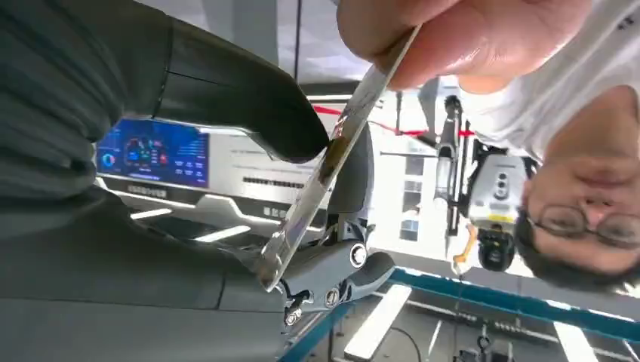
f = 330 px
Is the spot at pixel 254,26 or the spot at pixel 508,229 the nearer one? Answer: The spot at pixel 254,26, I think.
